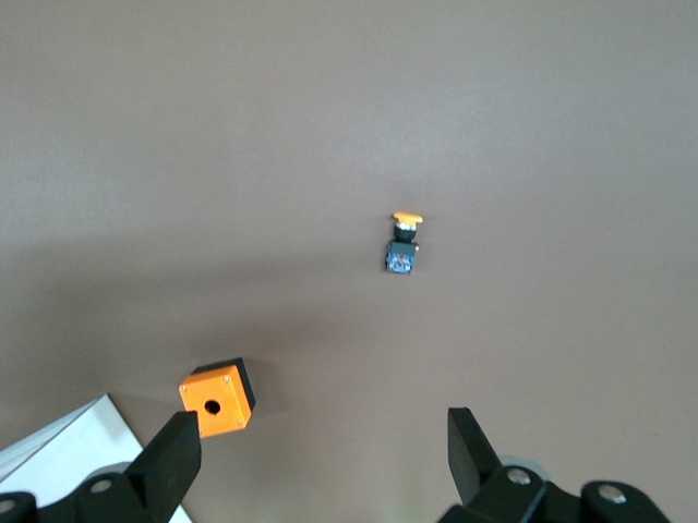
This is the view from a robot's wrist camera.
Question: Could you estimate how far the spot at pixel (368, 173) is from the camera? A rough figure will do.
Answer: 563mm

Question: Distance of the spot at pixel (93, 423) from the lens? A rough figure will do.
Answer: 566mm

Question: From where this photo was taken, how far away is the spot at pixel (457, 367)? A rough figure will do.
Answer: 608mm

